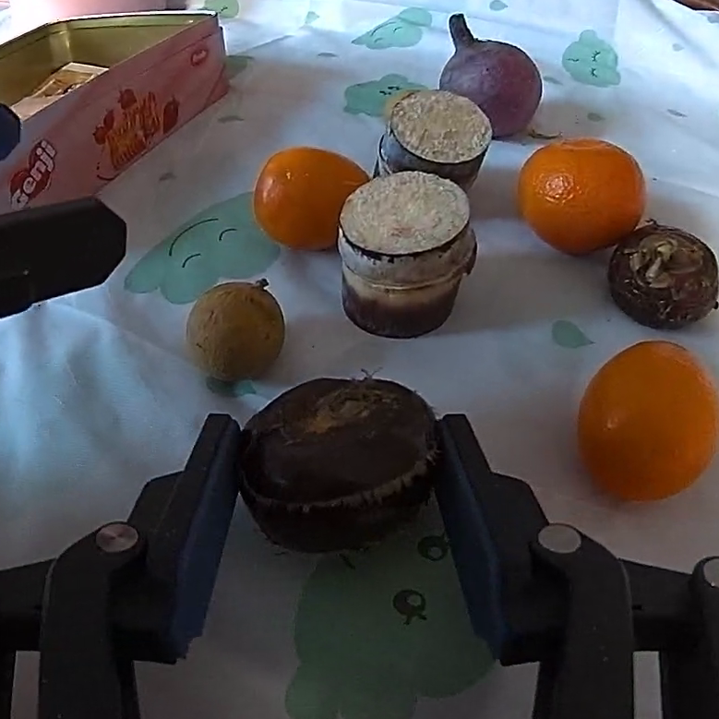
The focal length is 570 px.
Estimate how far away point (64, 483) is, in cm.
12.5
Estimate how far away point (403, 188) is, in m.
0.16
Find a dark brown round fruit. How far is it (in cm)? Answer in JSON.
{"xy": [338, 461], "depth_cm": 10.0}
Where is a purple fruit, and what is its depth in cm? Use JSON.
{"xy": [492, 74], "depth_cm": 23.8}
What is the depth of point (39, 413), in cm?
14.1
